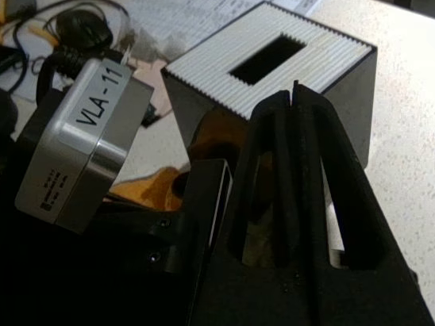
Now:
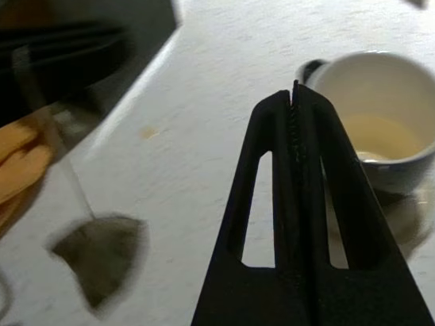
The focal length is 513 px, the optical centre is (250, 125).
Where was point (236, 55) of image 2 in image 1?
[421, 211]
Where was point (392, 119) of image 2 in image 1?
out of view
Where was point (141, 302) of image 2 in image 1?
out of view
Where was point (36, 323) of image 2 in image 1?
out of view
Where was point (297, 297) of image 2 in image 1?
on the gripper
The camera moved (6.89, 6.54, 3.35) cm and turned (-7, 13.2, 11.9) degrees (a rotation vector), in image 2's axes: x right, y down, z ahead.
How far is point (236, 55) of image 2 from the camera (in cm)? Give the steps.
Match in image 1: (421, 211)
Lens distortion: small
Corrected for the turn = (421, 211) rotated by (7, -13.2, -11.9) degrees = (303, 122)
Disparity in x = 303 - 236 = 67 px
Pixels from centre = 303 - 250 = 53 px
Depth = (focal length * move right - pixels from centre * move ahead) / disparity = (513 * 6.89 - 53 * 3.35) / 67 = (3534.57 - 177.55) / 67 = 3357.02 / 67 = 50.1 cm
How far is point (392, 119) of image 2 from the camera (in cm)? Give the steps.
Match in image 1: out of view, so can't triangulate
Estimated depth ~ 36.5 cm
